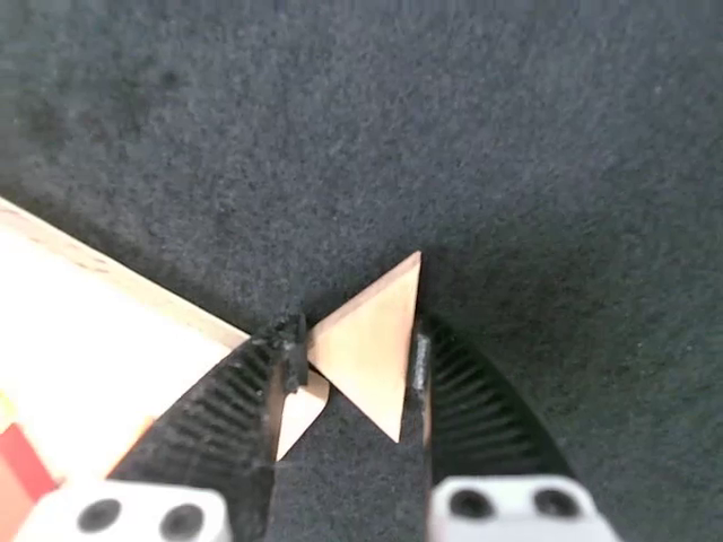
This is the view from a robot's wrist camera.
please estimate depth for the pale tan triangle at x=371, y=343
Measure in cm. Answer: 12.2 centimeters.
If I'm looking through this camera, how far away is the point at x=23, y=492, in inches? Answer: 5.6 inches.
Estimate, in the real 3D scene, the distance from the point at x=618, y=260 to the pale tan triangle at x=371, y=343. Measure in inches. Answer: 2.3 inches.
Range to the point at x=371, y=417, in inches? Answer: 5.2 inches.
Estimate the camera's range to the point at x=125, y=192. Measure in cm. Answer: 11.4 centimeters.
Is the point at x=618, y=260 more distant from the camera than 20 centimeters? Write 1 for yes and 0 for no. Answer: 0
